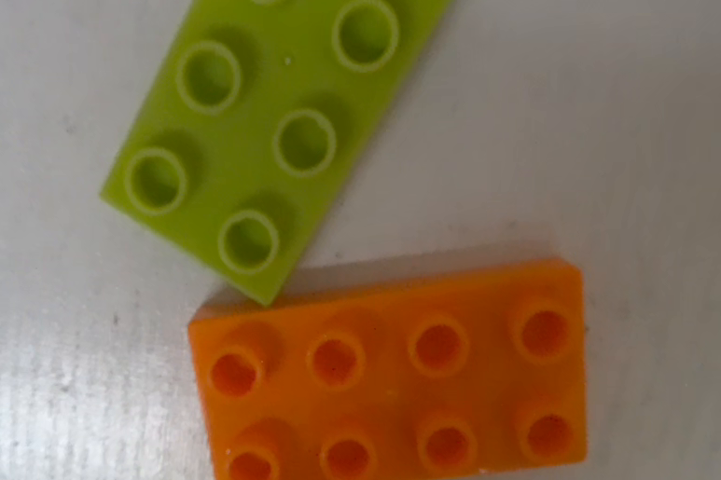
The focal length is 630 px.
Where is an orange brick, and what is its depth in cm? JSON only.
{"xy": [423, 377], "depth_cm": 10.4}
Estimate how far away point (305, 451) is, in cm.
10.7
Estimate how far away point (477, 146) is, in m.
0.108
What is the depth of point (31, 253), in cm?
11.2
